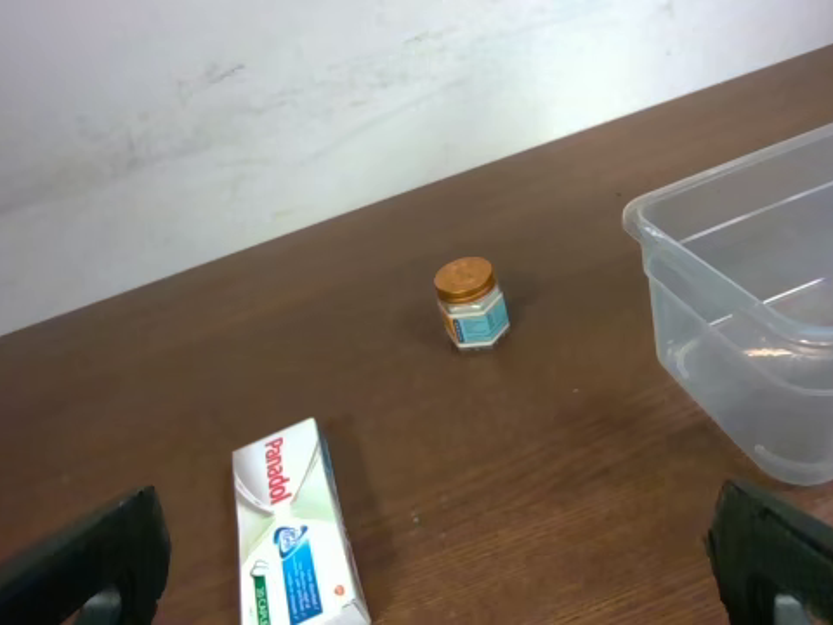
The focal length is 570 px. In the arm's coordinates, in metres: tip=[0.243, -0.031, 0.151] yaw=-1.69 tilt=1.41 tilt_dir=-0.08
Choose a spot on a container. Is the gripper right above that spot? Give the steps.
Container: at (821, 243)
Where the gripper would land: below the picture
Gap right in the picture ~ 0.196 m
Gap up in the picture ~ 0.234 m
Picture right, in the arm's axes = (cos(yaw), sin(yaw)) = (cos(-1.69), sin(-1.69)) = (-0.119, -0.993)
Picture up, in the arm's axes = (-sin(yaw), cos(yaw)) = (0.993, -0.119)
Move = gap right * picture right + gap up * picture up = 0.196 * (-0.119, -0.993) + 0.234 * (0.993, -0.119) = (0.209, -0.222) m
Goal = tip + move = (0.243, -0.031) + (0.209, -0.222) = (0.452, -0.253) m
Distance to move = sqrt(0.209**2 + (-0.222)**2) = 0.305 m
Lined up (within 0.02 m)? 0.305 >= 0.02, so no
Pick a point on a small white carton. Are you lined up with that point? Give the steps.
Small white carton: at (297, 573)
Where the gripper would land: below the picture
Gap right in the picture ~ -0.101 m
Gap up in the picture ~ 0.078 m
Picture right, in the arm's axes = (cos(yaw), sin(yaw)) = (cos(-1.69), sin(-1.69)) = (-0.119, -0.993)
Picture up, in the arm's axes = (-sin(yaw), cos(yaw)) = (0.993, -0.119)
Move = gap right * picture right + gap up * picture up = -0.101 * (-0.119, -0.993) + 0.078 * (0.993, -0.119) = (0.089, 0.091) m
Goal = tip + move = (0.243, -0.031) + (0.089, 0.091) = (0.332, 0.060) m
Distance to move = sqrt(0.089**2 + 0.091**2) = 0.127 m
Lined up (within 0.02 m)? 0.127 >= 0.02, so no
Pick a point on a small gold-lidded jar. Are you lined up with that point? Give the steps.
Small gold-lidded jar: at (471, 297)
Where the gripper would land: below the picture
Gap right in the picture ~ -0.014 m
Gap up in the picture ~ 0.242 m
Picture right, in the arm's axes = (cos(yaw), sin(yaw)) = (cos(-1.69), sin(-1.69)) = (-0.119, -0.993)
Picture up, in the arm's axes = (-sin(yaw), cos(yaw)) = (0.993, -0.119)
Move = gap right * picture right + gap up * picture up = -0.014 * (-0.119, -0.993) + 0.242 * (0.993, -0.119) = (0.242, -0.015) m
Goal = tip + move = (0.243, -0.031) + (0.242, -0.015) = (0.485, -0.046) m
Distance to move = sqrt(0.242**2 + (-0.015)**2) = 0.242 m
Lined up (within 0.02 m)? 0.242 >= 0.02, so no
